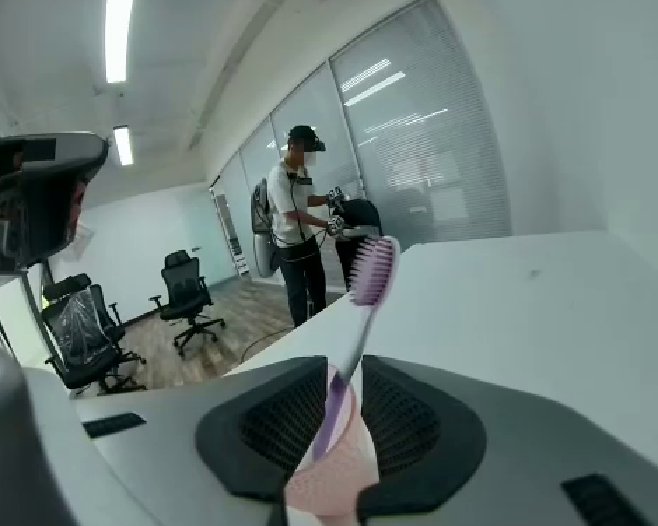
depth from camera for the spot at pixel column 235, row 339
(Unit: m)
2.01 m

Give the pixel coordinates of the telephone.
I don't see any telephone in this image.

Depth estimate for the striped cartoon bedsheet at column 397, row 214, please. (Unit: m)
This image doesn't seem to have a striped cartoon bedsheet in it.

